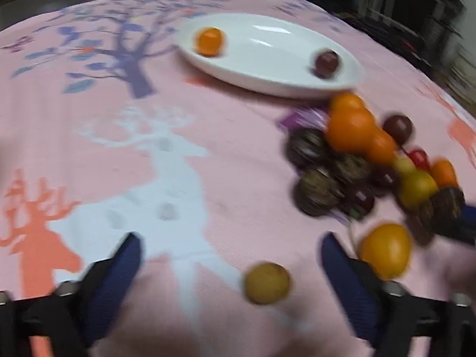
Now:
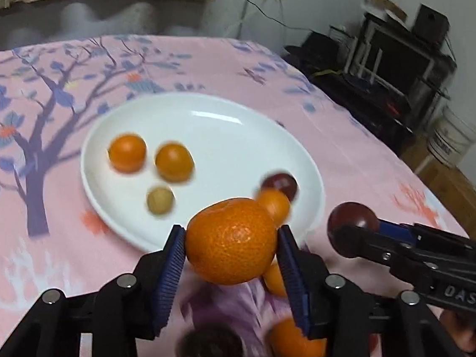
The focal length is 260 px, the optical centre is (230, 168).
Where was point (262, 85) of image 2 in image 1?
[293, 17]
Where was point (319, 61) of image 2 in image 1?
[336, 8]
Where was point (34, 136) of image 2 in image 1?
[117, 47]
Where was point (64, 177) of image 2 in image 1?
[157, 63]
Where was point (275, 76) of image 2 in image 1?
[302, 11]
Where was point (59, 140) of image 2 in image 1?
[141, 47]
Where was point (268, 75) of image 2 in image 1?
[296, 11]
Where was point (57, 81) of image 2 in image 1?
[121, 18]
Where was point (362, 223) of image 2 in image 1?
moved
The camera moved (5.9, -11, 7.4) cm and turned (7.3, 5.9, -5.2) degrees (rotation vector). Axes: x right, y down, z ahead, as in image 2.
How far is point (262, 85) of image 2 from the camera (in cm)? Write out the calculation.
Match in image 1: (293, 17)
Lens distortion: too large to triangulate
Depth by eye ≈ 52.2 cm
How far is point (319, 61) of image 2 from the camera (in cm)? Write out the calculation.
Match in image 1: (336, 8)
Lens distortion: too large to triangulate
Depth by eye ≈ 113.0 cm
